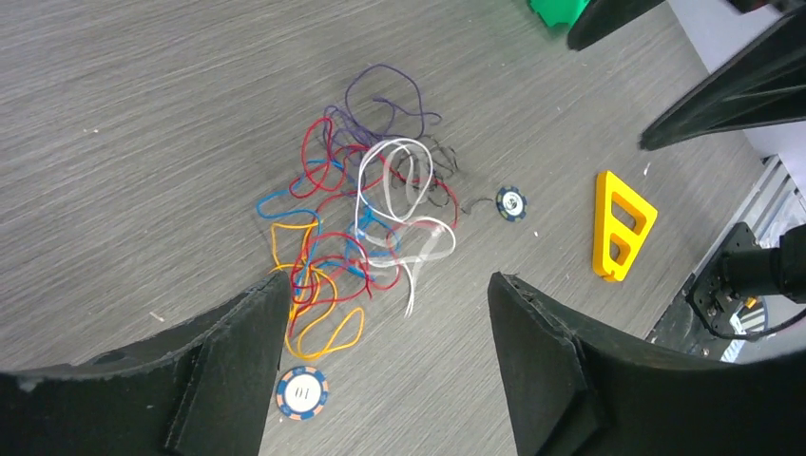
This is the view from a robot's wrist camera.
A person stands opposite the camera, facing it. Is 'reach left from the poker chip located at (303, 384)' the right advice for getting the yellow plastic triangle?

Yes.

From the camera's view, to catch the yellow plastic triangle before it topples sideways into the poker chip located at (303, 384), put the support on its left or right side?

Left.

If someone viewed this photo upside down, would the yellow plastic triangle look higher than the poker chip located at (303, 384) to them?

No.

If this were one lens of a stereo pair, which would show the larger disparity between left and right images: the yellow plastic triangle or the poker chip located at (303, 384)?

The poker chip.

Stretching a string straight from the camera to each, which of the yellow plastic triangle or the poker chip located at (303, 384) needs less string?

The poker chip.

